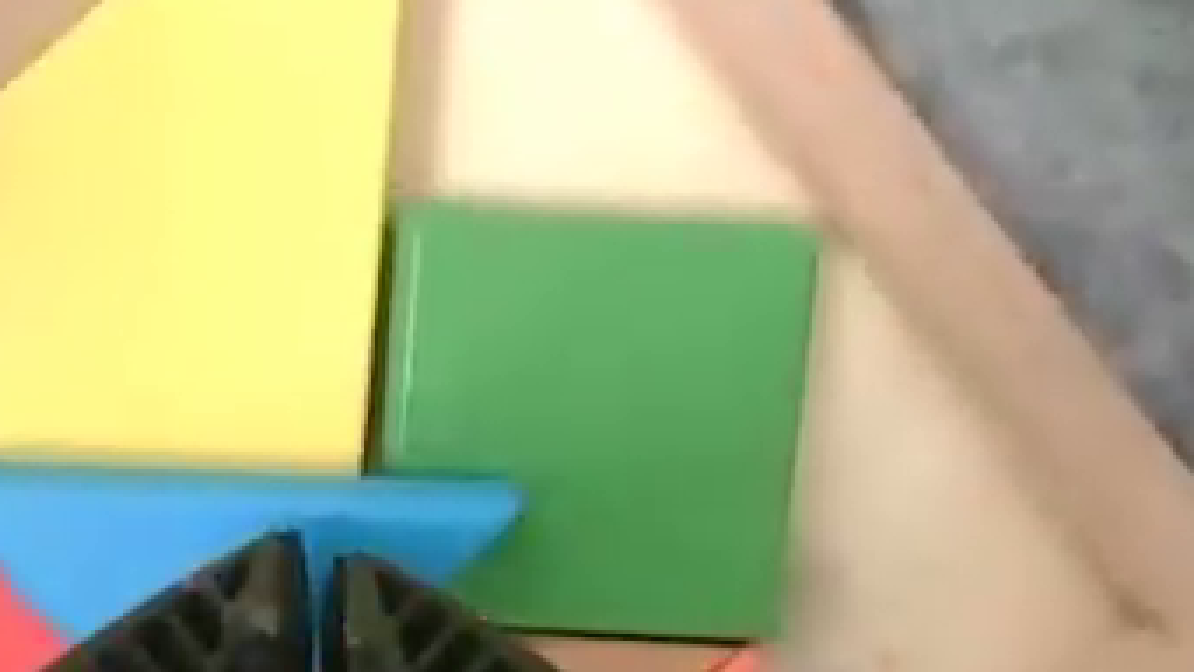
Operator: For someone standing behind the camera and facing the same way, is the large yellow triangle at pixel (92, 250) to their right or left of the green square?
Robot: left
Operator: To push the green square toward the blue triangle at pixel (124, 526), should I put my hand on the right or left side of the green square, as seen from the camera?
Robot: right
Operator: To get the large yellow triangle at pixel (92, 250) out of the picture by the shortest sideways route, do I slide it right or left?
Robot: left
